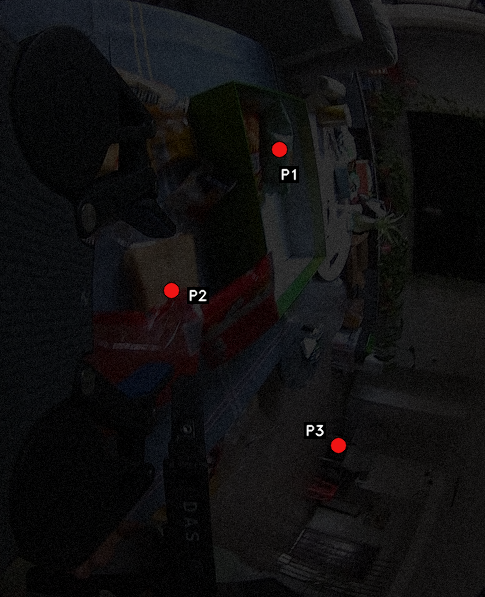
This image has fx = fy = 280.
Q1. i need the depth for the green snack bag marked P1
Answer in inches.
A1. 12.1 inches

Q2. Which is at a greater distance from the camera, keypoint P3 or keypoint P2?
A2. keypoint P3

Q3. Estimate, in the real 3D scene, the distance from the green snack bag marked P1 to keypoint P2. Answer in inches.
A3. 8.5 inches

